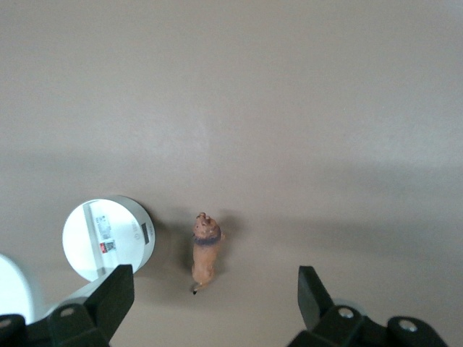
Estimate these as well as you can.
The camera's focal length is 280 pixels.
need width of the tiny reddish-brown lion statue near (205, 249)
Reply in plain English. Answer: The true width of the tiny reddish-brown lion statue near (205, 249) is 32 mm.
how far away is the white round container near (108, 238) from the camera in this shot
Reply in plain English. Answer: From the lens, the white round container near (108, 238) is about 371 mm away.
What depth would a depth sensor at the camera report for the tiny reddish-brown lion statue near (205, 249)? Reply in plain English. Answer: The distance between the lens and the tiny reddish-brown lion statue near (205, 249) is 331 mm.
